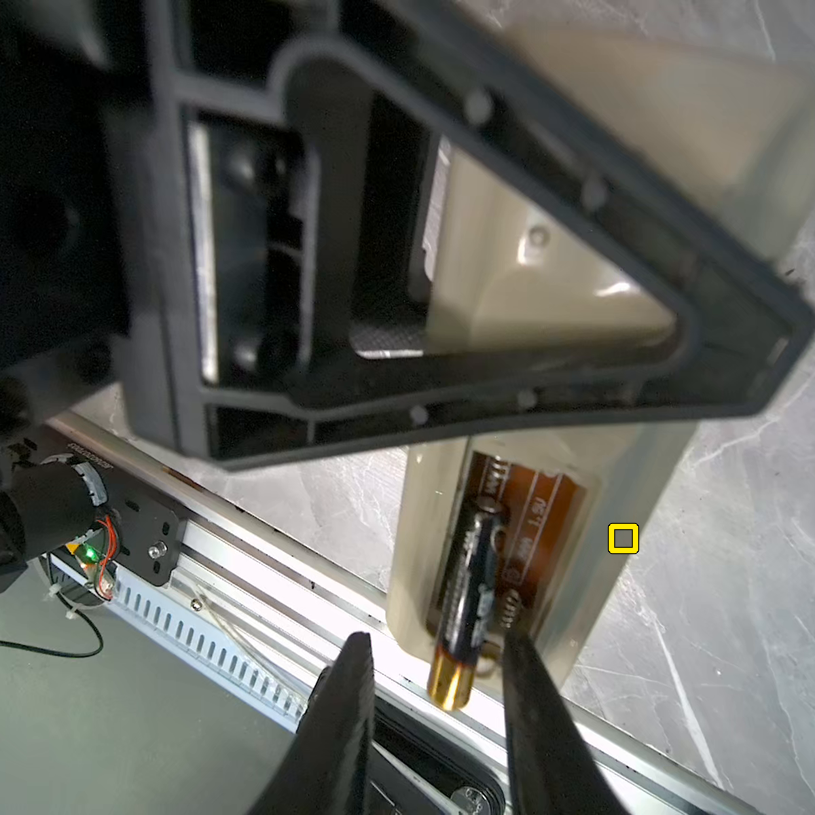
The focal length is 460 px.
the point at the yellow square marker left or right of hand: Right
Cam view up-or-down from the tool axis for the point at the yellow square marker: Up
